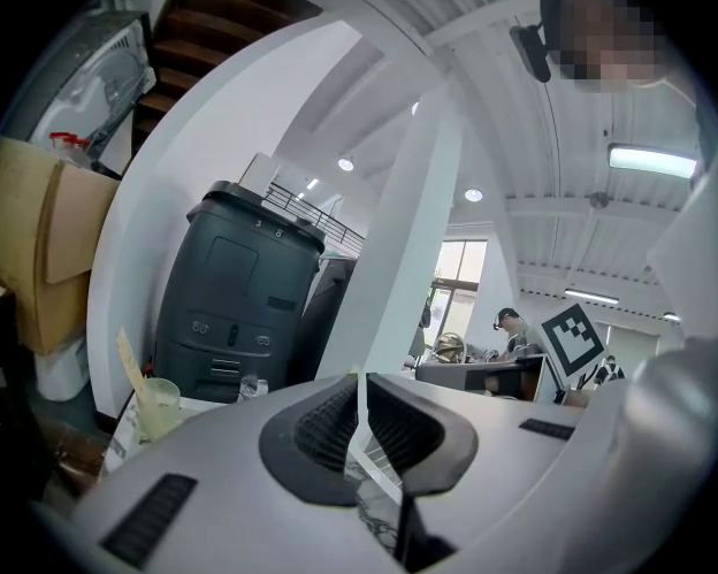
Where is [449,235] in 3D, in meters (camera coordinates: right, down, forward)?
(3.293, -1.895, 5.780)

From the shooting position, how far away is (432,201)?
1.881 ft

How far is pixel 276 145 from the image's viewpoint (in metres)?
2.23

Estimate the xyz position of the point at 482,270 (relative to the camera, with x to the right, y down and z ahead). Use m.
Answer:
(3.805, -0.497, 4.675)

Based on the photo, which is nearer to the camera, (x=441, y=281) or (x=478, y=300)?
(x=478, y=300)

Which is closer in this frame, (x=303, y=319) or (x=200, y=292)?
(x=200, y=292)

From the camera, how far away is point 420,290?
1.954ft

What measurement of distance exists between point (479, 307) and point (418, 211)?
523.6 centimetres

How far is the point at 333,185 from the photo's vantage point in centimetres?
510.6

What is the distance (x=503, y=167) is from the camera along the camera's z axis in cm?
125.7

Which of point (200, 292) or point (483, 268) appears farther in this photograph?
point (483, 268)

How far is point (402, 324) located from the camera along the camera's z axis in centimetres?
56.3

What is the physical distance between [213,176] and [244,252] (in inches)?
28.50

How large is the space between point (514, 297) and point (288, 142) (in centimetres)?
760.2

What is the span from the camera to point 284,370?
0.70 metres

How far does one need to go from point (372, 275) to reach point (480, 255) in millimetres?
6066

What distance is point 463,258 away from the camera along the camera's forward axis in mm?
5544
